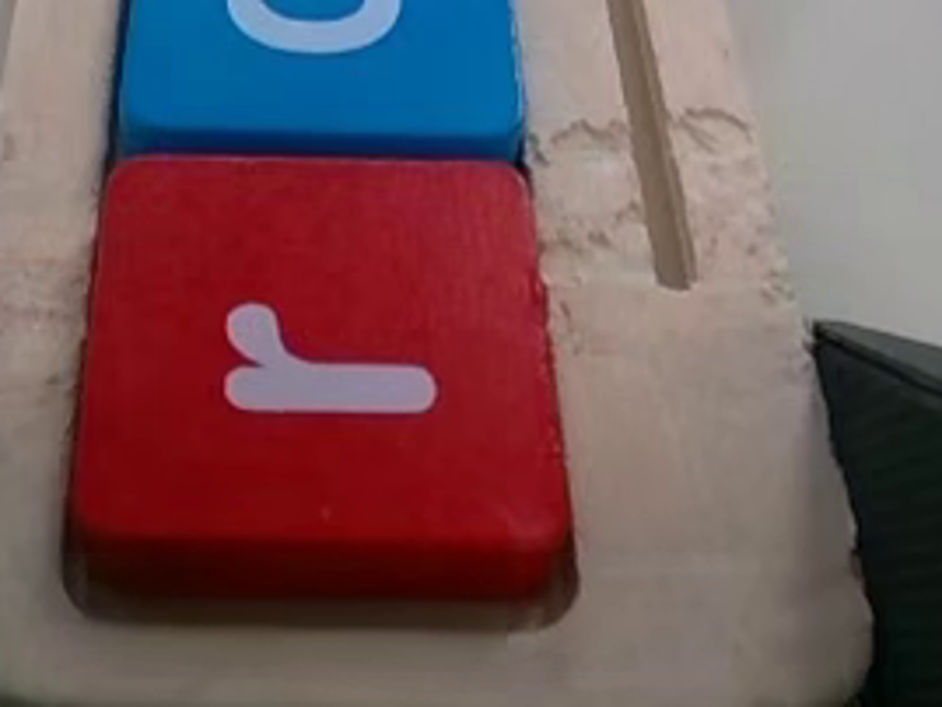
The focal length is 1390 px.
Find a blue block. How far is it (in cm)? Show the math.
Position in the image: (320, 12)
Endpoints: (131, 13), (510, 16)
Size in the image = sqrt((510 - 131)^2 + (16 - 13)^2) = 379 px
Physical size ≈ 3.1 cm
Distance = focal length * physical size / size in the image = 1390 * 3.1 / 379 = 11.4 cm
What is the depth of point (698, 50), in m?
0.118
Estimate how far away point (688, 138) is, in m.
0.112
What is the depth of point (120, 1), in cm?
12.2
